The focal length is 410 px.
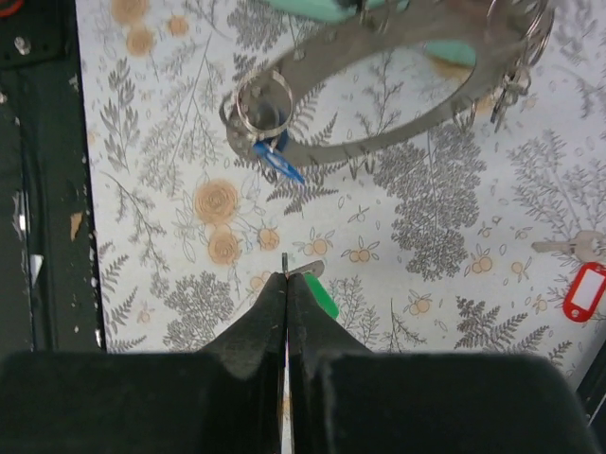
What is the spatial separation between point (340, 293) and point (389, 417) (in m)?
0.310

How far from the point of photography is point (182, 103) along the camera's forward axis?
1.217 feet

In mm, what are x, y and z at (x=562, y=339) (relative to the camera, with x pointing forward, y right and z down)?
(318, 200, 86)

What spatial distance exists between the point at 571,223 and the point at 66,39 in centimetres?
48.1

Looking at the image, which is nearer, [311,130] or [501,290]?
[501,290]

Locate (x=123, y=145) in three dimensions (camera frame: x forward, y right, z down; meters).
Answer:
(0.370, -0.165, -0.075)

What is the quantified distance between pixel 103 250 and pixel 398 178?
26.5 cm

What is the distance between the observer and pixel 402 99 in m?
0.354

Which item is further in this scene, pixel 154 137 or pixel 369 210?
pixel 154 137

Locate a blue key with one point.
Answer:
(275,161)

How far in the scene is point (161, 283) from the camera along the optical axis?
35.0 centimetres

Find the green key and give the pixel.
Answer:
[321, 293]

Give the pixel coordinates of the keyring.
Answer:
(396,57)

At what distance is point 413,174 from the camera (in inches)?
13.58

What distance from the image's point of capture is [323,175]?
351 mm

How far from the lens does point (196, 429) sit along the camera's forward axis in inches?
1.18

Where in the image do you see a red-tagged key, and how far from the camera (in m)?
(586, 288), 0.320 m

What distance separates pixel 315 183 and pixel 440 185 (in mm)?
103

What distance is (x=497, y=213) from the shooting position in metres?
0.335

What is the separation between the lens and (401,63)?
35.9 cm
